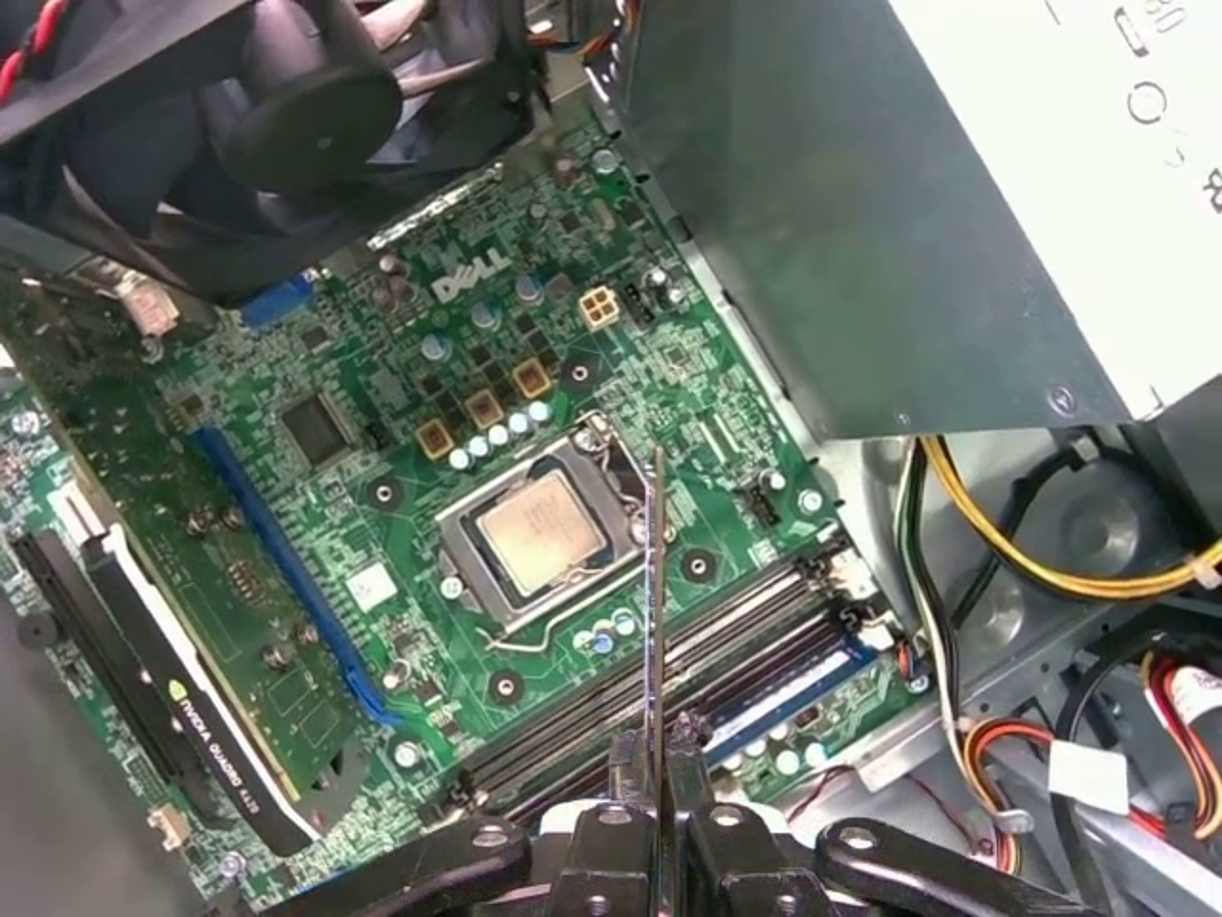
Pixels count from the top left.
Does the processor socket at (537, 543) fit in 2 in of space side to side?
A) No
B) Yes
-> A)
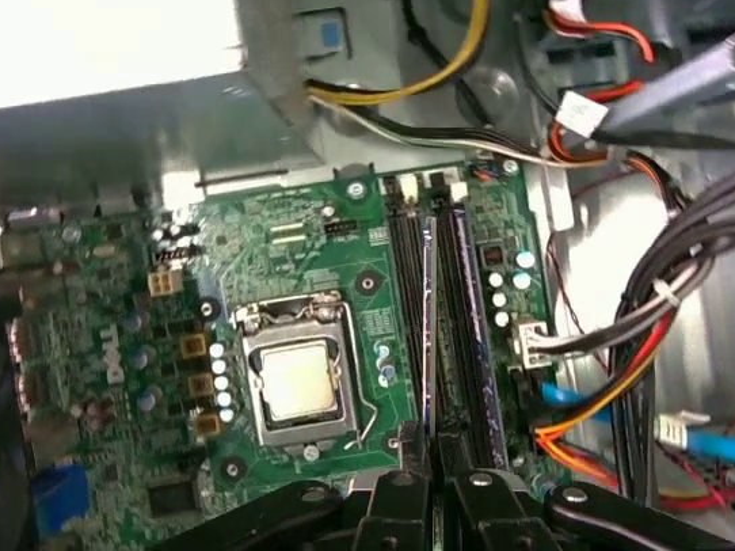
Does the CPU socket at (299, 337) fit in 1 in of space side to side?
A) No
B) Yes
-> A)
